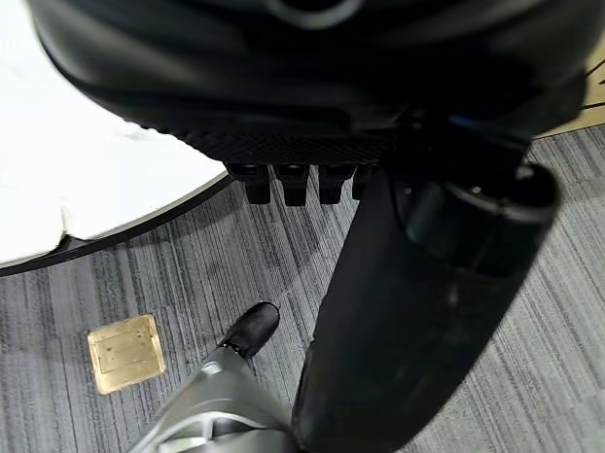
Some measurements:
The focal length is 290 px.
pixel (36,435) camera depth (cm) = 49.7
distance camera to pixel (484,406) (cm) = 59.2
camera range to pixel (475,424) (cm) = 57.9
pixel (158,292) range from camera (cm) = 60.2
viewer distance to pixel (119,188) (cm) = 28.3
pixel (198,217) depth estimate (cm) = 66.6
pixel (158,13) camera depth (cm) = 4.2
